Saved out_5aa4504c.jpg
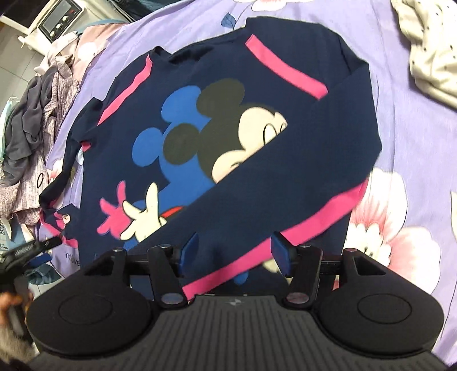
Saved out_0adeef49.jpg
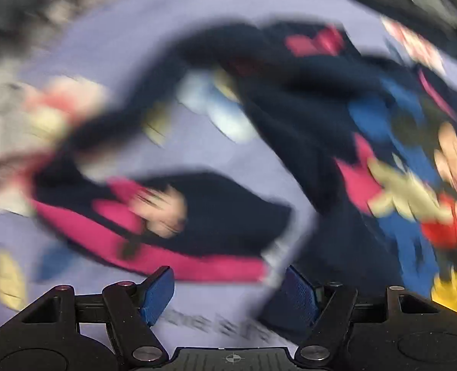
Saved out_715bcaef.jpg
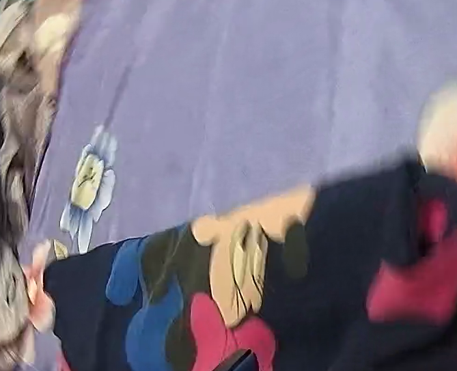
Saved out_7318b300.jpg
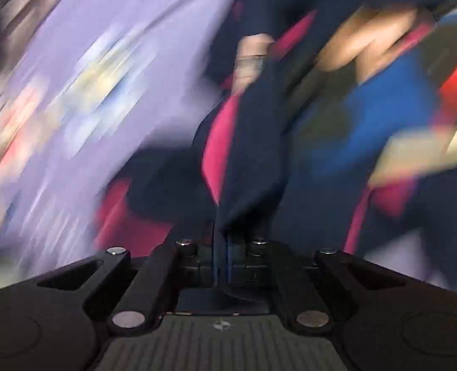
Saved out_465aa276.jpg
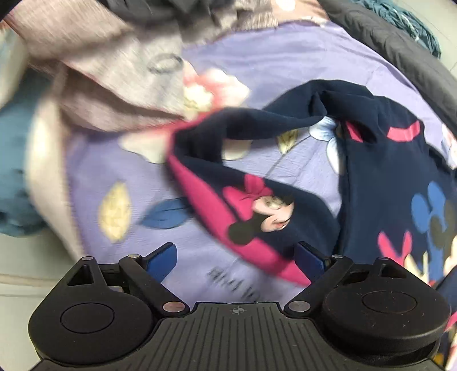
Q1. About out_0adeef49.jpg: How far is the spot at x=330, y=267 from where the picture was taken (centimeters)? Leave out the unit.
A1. 20.2

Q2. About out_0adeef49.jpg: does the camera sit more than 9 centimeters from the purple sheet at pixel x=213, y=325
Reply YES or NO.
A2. YES.

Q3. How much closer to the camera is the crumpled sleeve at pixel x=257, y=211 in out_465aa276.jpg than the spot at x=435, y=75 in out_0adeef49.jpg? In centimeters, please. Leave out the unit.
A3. 18.0

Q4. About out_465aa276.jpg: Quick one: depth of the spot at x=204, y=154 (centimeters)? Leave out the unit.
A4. 20.1

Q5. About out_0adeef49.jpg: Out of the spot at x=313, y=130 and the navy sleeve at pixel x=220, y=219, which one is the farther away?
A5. spot at x=313, y=130

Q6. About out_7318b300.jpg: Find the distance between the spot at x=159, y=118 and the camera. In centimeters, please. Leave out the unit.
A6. 25.9

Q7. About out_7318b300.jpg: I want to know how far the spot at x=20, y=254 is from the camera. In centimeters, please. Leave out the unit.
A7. 32.6

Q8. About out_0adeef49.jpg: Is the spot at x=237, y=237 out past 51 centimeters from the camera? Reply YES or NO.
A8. NO.

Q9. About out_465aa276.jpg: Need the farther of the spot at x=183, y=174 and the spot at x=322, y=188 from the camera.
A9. spot at x=322, y=188

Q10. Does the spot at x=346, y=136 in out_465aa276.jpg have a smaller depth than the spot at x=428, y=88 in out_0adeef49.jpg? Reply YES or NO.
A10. YES.

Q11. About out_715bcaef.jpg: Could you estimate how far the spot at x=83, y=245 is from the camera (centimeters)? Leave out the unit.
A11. 52.6

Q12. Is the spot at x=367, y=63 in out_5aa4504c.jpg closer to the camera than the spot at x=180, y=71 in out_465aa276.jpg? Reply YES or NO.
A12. YES.

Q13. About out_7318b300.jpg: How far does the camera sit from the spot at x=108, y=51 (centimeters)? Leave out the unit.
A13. 30.4

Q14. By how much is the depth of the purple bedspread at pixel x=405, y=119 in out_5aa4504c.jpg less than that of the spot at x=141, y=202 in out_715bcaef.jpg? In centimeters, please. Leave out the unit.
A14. 25.2

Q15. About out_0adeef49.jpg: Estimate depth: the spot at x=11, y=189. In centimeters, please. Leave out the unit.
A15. 18.4

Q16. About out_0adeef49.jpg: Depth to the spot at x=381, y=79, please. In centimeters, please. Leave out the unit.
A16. 33.0

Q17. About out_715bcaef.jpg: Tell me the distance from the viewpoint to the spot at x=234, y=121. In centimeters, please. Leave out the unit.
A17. 32.0

